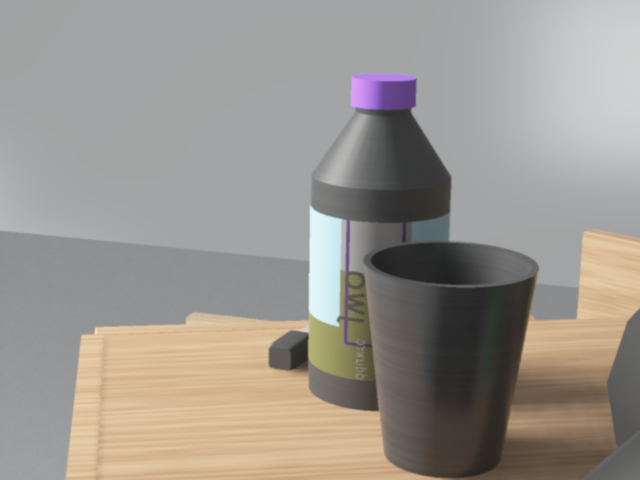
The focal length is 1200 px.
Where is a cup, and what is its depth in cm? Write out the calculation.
Pixel: (447, 351)
Endpoints: (374, 360), (520, 360)
Apparent size = 520 − 374 = 146 px
Actual size ≈ 6.0 cm
Distance = focal length × actual size ÷ apparent size = 1200 × 6.0 ÷ 146 = 49.3 cm
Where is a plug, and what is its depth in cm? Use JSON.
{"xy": [289, 350], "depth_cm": 60.7}
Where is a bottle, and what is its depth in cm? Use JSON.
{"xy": [360, 216], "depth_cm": 54.2}
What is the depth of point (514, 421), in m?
0.554
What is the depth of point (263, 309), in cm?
485.7
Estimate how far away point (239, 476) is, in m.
0.494
